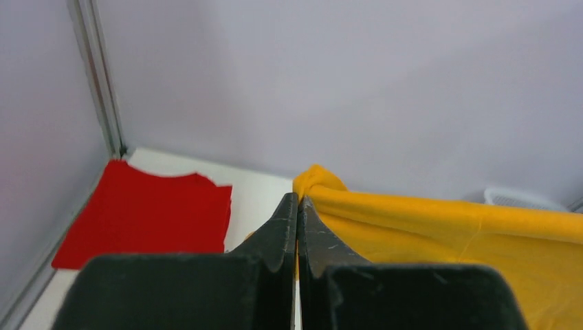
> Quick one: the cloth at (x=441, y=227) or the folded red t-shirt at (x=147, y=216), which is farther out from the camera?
the folded red t-shirt
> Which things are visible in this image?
Red fabric, yellow fabric, a black gripper, a white surface and pale panels.
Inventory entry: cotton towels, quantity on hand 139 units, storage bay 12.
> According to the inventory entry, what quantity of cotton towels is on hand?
The quantity on hand is 139 units.
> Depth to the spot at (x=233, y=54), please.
55.7 cm
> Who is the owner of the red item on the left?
Cannot be determined from the photo.
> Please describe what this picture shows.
A black gripper is positioned over a white surface, with yellow fabric at its tips and a red piece of fabric lying to the left.
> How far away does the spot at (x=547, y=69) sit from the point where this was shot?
54.5 cm
